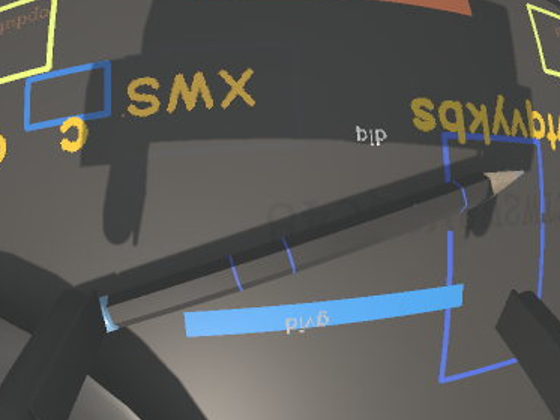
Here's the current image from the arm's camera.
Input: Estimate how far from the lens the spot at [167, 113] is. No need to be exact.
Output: ~10 centimetres
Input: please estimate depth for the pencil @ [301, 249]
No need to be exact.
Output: ~9 centimetres
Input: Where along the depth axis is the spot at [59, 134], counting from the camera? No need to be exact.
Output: ~9 centimetres
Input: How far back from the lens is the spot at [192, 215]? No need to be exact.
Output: ~10 centimetres
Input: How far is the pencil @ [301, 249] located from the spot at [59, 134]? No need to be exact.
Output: ~8 centimetres
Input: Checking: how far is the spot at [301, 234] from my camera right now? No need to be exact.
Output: ~9 centimetres
